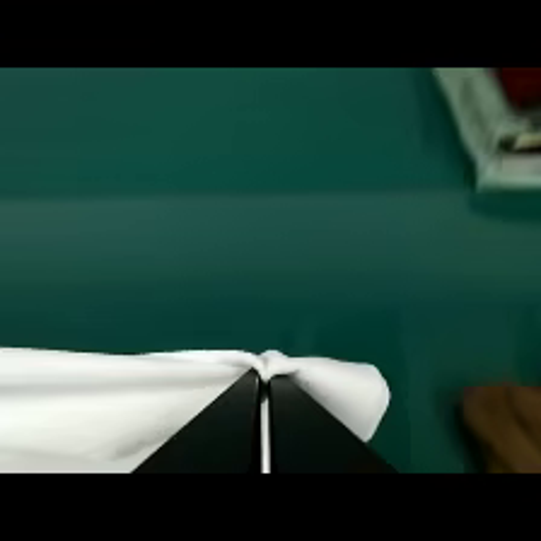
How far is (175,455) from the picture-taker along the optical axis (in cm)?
11.0

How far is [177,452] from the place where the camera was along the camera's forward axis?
11.1cm

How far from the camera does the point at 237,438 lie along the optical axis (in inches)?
4.67

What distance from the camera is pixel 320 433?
12.2 centimetres
